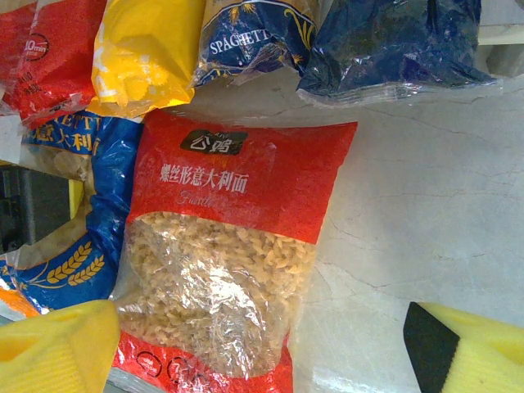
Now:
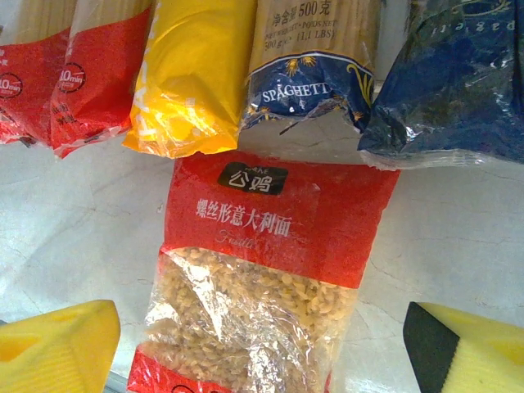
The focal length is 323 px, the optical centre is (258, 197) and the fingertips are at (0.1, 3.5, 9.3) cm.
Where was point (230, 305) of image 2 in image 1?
[191, 266]
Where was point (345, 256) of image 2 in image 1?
[301, 210]
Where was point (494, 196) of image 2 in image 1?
[447, 151]
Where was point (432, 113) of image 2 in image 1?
[359, 44]
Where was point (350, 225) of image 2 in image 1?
[306, 180]
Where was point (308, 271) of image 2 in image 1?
[263, 225]
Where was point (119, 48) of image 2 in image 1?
[80, 20]
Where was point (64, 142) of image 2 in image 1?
[30, 112]
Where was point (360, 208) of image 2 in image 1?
[316, 163]
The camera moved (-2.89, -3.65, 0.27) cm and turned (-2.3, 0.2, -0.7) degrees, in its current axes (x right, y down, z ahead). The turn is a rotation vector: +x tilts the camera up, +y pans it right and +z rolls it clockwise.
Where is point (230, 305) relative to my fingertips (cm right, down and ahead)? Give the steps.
In image 1: (191, 266)
Lens distortion: small
Without the rotation = (191, 266) rotated by (2.3, -0.2, 0.7) degrees = (190, 252)
Parallax in y = 252 - 305 = -53 px
Pixels from centre = 252 - 197 = 55 px
Depth = (focal length * move down - pixels from centre * move ahead) / parallax = (323 * (-3.65) - 55 * 0.27) / (-53) = (-1178.95 - 14.85) / (-53) = -1193.8 / (-53) = 22.5 cm
Right of the camera = (x - centre x) * depth / focal length = (230 - 258) * 22.5 / 323 = -2.0 cm
Down from the camera = (y - centre y) * depth / focal length = (305 - 197) * 22.5 / 323 = 7.5 cm
From the fingertips = (right, down, depth) - fingertips = (-2.0, 7.5, 22.5) - (0.1, 3.5, 9.3) = (-2.1, 4.0, 13.2) cm
Is that point where the fingertips would close? no
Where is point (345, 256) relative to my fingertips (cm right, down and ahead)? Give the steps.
In image 1: (301, 210)
Lens distortion: small
Without the rotation = (301, 210) rotated by (2.3, -0.2, 0.7) degrees = (300, 198)
Parallax in y = 198 - 256 = -58 px
Pixels from centre = 198 - 197 = 1 px
Depth = (focal length * move down - pixels from centre * move ahead) / parallax = (323 * (-3.65) - 1 * 0.27) / (-58) = (-1178.95 - 0.27) / (-58) = -1179.22 / (-58) = 20.3 cm
Right of the camera = (x - centre x) * depth / focal length = (345 - 258) * 20.3 / 323 = 5.5 cm
Down from the camera = (y - centre y) * depth / focal length = (256 - 197) * 20.3 / 323 = 3.7 cm
From the fingertips = (right, down, depth) - fingertips = (5.5, 3.7, 20.3) - (0.1, 3.5, 9.3) = (5.4, 0.2, 11.0) cm
Is that point where the fingertips would close? no
